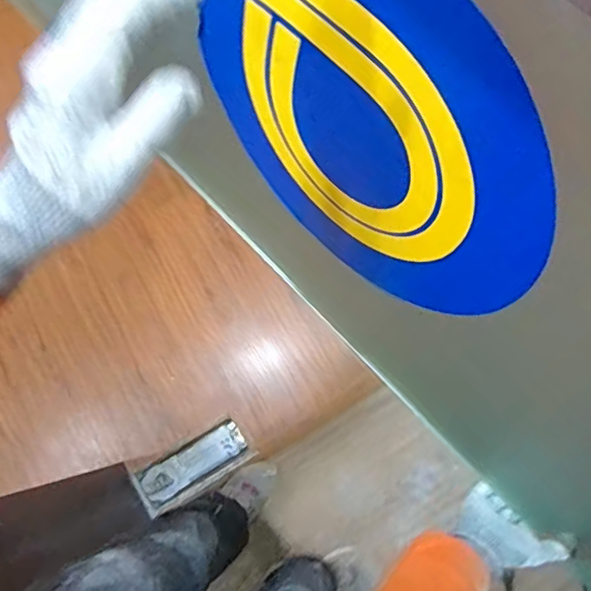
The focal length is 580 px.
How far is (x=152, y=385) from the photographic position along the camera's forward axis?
5.048ft

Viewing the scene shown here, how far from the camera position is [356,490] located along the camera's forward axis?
54.58 inches

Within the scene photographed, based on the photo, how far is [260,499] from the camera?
4.633 ft

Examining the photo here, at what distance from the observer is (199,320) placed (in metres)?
1.540

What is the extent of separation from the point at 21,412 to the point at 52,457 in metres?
0.146

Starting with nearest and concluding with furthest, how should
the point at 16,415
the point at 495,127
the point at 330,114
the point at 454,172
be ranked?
the point at 495,127, the point at 454,172, the point at 330,114, the point at 16,415

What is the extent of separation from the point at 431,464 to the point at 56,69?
128.6cm

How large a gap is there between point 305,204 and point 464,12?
27.3 centimetres

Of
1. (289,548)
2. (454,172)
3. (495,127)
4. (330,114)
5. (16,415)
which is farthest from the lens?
(16,415)

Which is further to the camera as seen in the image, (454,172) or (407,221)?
(407,221)

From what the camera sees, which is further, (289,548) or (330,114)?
(289,548)

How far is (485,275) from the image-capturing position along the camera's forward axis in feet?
1.545

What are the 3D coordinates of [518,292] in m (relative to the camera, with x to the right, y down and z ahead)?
(0.174, -0.002, 0.452)

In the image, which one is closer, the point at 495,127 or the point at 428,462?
the point at 495,127

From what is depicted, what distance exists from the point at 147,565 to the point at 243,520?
1.771 ft

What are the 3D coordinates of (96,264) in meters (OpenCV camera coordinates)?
(-0.531, -0.083, 1.552)

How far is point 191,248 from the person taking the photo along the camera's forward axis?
1.539 m

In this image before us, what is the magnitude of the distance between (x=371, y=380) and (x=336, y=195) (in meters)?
0.941

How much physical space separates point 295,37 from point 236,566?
1251 millimetres

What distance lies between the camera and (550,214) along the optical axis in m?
0.384

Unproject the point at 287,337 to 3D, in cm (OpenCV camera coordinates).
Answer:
(-2.1, 10.7, 150.4)

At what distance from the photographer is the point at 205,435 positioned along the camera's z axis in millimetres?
1474

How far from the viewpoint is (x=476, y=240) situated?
45.7cm
